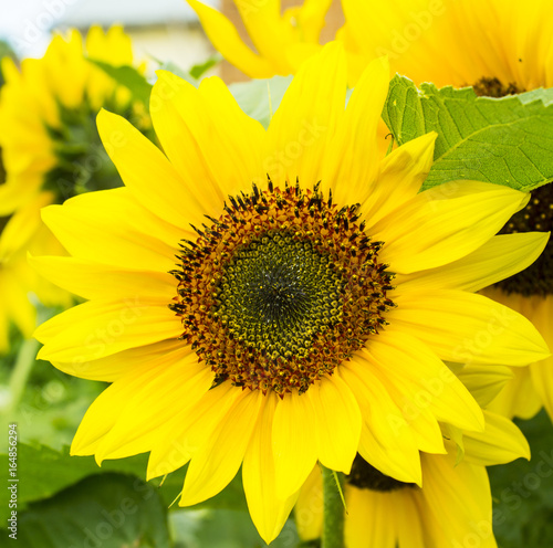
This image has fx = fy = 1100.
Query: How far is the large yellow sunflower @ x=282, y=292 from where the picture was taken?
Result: 35.3 cm
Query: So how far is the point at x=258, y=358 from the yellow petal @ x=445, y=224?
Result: 7.7 cm
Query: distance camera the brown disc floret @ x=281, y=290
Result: 35.3 cm
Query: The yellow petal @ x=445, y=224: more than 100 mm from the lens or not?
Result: Yes
